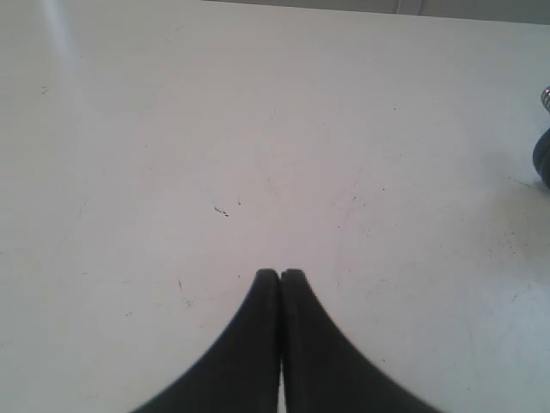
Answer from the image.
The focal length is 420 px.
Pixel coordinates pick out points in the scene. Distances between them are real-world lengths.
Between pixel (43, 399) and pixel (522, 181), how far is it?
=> 39.0 centimeters.
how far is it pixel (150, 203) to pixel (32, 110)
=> 18.5 centimeters.
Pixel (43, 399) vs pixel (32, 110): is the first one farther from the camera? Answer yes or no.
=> No.
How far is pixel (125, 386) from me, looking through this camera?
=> 21.7 centimeters.
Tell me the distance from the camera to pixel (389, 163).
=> 38.5 centimeters.
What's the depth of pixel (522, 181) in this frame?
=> 37.9 centimeters.
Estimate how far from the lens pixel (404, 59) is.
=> 56.7 centimeters.
